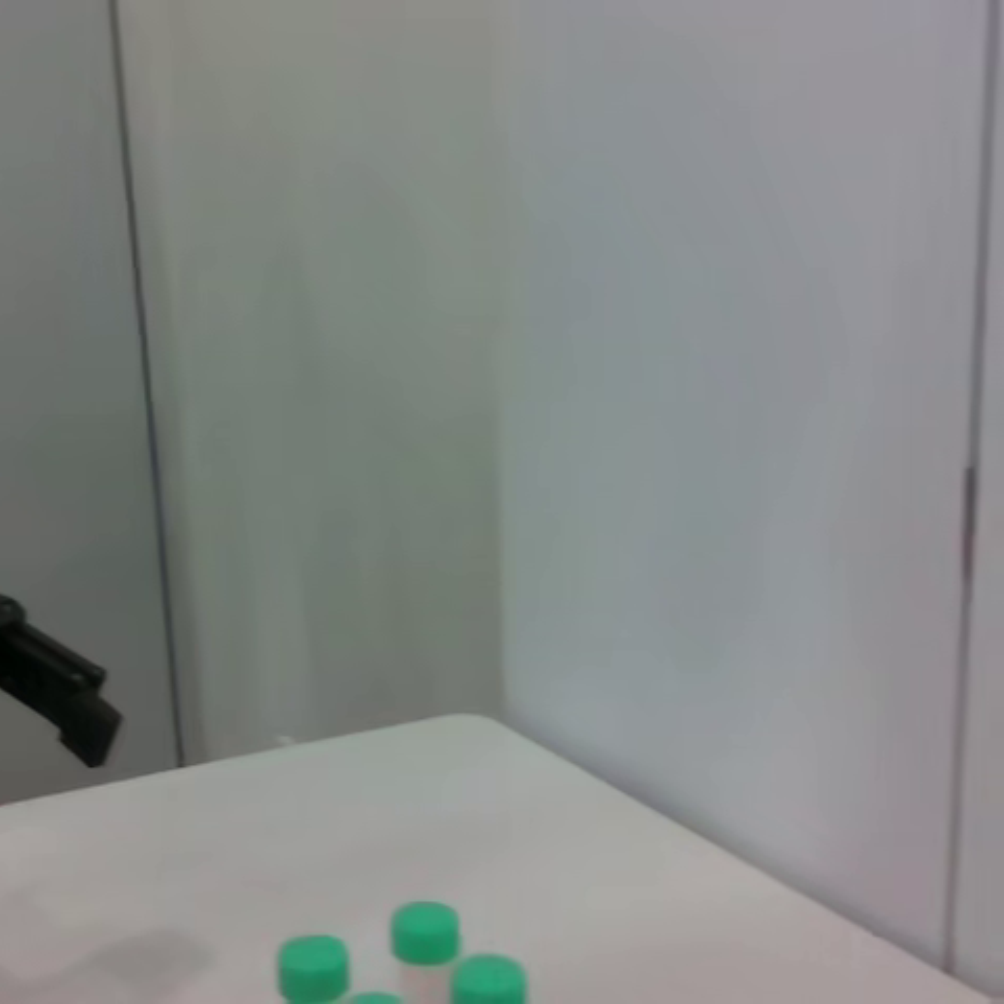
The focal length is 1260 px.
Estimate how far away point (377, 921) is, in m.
0.645
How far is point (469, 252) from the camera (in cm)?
103.9
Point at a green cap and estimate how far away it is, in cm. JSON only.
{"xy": [427, 940], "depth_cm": 37.2}
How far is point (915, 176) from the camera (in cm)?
54.4
